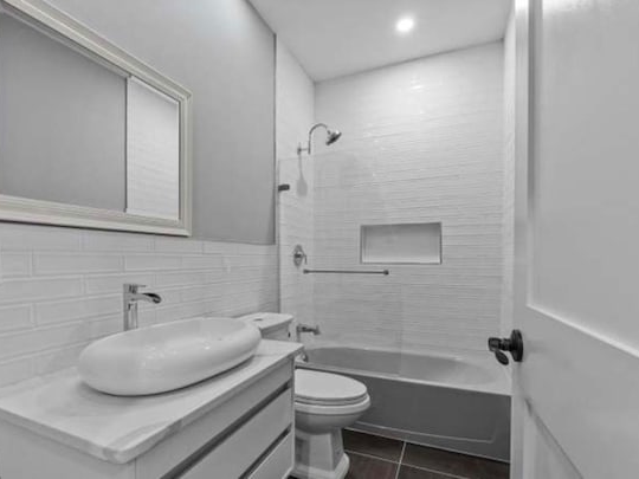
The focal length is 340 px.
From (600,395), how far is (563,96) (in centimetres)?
45

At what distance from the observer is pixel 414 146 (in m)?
2.88

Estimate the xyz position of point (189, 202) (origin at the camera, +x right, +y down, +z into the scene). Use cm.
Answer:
(-62, -18, 160)

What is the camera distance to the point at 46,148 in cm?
104

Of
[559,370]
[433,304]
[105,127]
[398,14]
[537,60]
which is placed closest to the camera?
[559,370]

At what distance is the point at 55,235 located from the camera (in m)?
1.02

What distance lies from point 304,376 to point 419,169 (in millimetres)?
1855

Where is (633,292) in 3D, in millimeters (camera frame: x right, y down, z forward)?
(347, 59, 406)

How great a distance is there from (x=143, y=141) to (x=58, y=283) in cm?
67

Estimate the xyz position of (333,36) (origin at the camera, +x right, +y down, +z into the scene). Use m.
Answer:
(0.09, -1.50, 2.54)

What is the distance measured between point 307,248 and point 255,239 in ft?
2.02

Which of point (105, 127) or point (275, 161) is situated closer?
point (105, 127)

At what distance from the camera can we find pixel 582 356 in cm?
51

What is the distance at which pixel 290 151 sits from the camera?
2748 millimetres

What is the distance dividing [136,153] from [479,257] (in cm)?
242

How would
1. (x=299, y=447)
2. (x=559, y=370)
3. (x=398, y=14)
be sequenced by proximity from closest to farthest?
1. (x=559, y=370)
2. (x=299, y=447)
3. (x=398, y=14)

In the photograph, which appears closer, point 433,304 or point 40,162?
point 40,162

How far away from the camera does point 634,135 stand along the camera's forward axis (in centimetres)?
41

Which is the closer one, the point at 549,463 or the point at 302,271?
the point at 549,463

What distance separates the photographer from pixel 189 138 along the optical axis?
1611mm

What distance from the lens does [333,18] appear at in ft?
7.72

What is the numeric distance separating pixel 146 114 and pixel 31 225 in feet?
2.20

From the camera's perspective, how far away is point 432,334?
2.79 m
